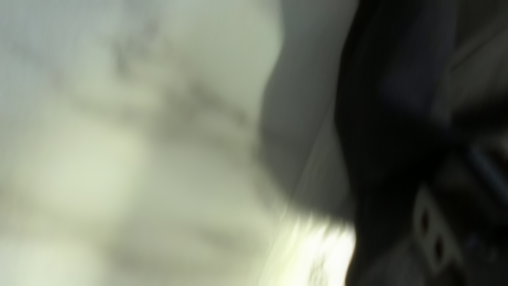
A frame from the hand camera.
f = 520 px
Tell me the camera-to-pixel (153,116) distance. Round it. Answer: 23 centimeters
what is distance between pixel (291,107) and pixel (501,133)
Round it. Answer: 9 centimeters
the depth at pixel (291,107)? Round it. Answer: 23 centimeters
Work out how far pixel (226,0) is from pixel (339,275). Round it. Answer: 14 centimeters
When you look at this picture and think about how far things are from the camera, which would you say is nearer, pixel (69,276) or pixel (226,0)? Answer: pixel (226,0)
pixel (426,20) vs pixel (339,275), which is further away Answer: pixel (339,275)
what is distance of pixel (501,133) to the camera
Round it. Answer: 22 centimeters
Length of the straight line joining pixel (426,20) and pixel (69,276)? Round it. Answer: 20 centimeters
